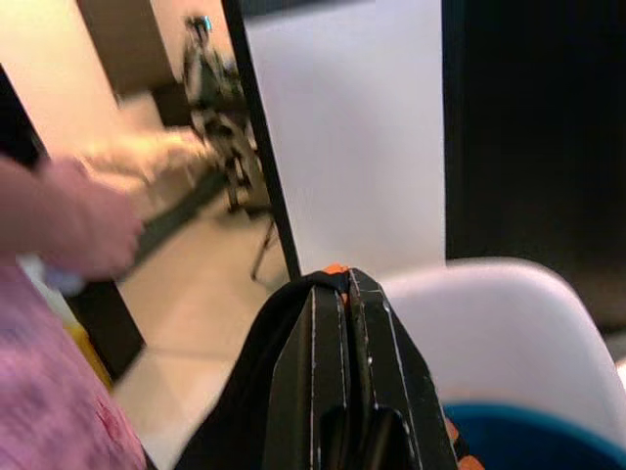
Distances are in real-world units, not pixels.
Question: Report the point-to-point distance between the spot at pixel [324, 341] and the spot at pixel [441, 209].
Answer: about 80.8 cm

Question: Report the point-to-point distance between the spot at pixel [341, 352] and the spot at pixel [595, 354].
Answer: about 39.8 cm

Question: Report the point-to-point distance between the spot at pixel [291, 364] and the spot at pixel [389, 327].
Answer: about 2.2 cm

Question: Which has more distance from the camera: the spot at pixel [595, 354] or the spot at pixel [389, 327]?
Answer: the spot at pixel [595, 354]

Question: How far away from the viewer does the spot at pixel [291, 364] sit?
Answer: about 7.3 cm

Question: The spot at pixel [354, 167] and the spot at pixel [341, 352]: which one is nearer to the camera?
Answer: the spot at pixel [341, 352]

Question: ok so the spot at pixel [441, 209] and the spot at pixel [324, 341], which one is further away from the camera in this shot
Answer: the spot at pixel [441, 209]

